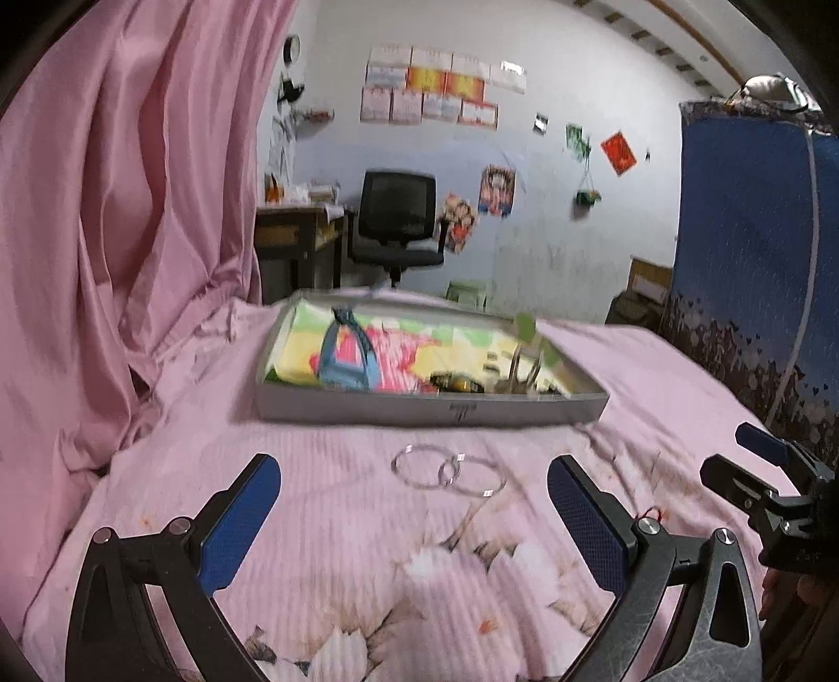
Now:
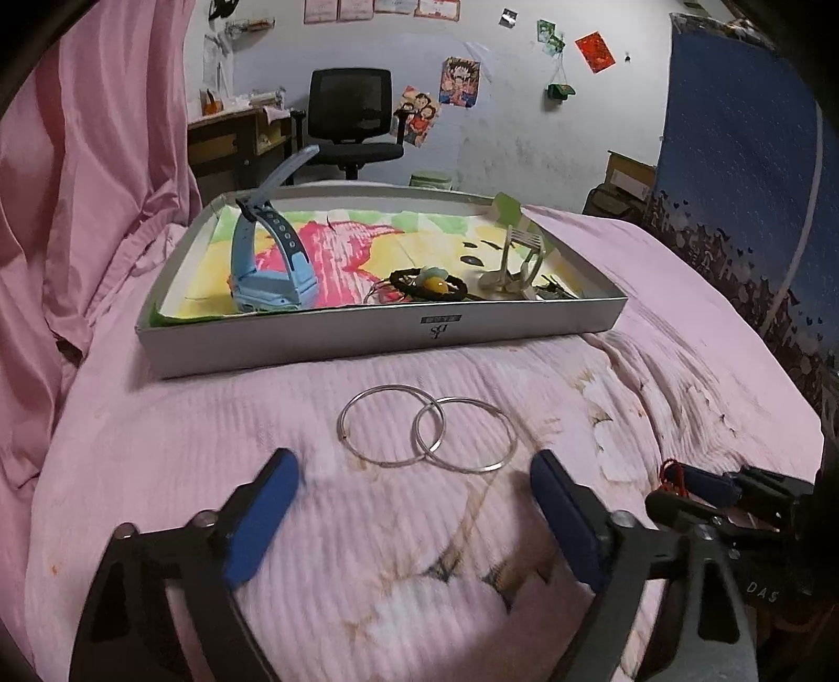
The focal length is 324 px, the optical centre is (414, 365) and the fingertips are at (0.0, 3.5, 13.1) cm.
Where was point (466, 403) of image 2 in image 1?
[474, 460]
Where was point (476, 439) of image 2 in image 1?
[479, 479]
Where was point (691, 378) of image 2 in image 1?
[663, 455]
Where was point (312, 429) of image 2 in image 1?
[375, 464]
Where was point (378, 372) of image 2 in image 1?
[418, 437]
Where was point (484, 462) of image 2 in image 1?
[483, 490]
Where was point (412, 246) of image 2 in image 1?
[447, 355]
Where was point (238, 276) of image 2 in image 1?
[323, 360]
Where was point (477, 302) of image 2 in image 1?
[489, 396]
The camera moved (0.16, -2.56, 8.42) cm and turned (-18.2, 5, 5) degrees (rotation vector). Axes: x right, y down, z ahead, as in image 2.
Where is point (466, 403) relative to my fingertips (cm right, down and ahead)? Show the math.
Same point in image 1: (474, 460)
Lens distortion: too large to triangulate
Estimated depth ≈ 14.8 cm
Right of the camera = (x − centre x) × depth / focal length = (466 − 414) × 14.8 / 324 = 2.4 cm
Down from the camera = (y − centre y) × depth / focal length = (403 − 365) × 14.8 / 324 = 1.7 cm
From the fingertips = (right, down, depth) − fingertips = (2.4, 1.7, 14.8) − (0.0, 3.5, 13.1) = (2.4, -1.8, 1.7) cm
Would closing now pinch that exact spot? no
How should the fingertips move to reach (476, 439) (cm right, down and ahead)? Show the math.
Same point in image 1: (479, 479)
Lens distortion: too large to triangulate
Estimated depth ≈ 13.0 cm
Right of the camera ≈ 2.6 cm
Down from the camera ≈ 3.1 cm
From the fingertips = (right, down, depth) − fingertips = (2.6, 3.1, 13.0) − (0.0, 3.5, 13.1) = (2.6, -0.4, -0.1) cm
Would closing now pinch that exact spot? maybe
